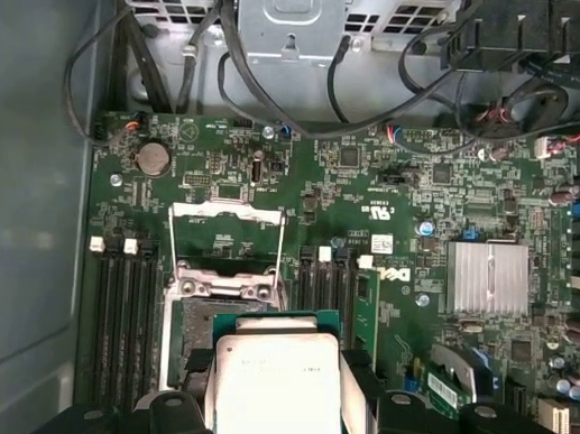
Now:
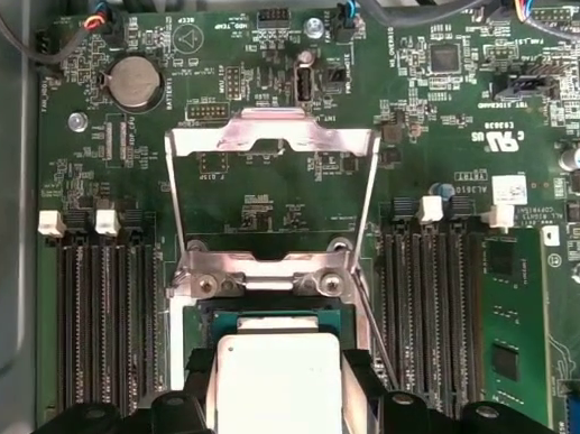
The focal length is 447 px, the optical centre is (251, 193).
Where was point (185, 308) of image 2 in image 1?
[174, 302]
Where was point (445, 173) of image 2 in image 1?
[343, 230]
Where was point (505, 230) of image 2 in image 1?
[365, 270]
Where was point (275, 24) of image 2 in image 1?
[243, 128]
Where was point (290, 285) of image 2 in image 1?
[238, 292]
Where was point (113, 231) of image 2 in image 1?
[134, 252]
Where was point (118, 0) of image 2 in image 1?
[146, 98]
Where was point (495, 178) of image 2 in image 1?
[373, 236]
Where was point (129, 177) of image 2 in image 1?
[145, 217]
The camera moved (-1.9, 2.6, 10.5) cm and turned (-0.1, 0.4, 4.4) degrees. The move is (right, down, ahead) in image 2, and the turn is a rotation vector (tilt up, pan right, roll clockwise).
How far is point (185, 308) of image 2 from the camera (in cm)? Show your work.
Same point in image 1: (174, 302)
Lens distortion: small
Without the rotation = (174, 302) rotated by (0.1, -0.4, -4.4) degrees = (179, 307)
Shift in x = 179 − 185 = -6 px, too small to triangulate
Depth by eye ≈ 16.9 cm
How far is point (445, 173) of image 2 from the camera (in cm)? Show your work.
Same point in image 1: (343, 230)
Lens distortion: small
Without the rotation = (343, 230) rotated by (0.1, -0.4, -4.4) degrees = (342, 222)
Shift in x = 342 − 445 = -103 px
Pixels from centre = 342 − 251 = 91 px
Depth = (focal length × move right − pixels from centre × move ahead) ÷ shift = (447 × (-1.9) − 91 × 10.5) ÷ (-103) = (-849.3 − 955.5) ÷ (-103) = -1804.8 ÷ (-103) = 17.5 cm
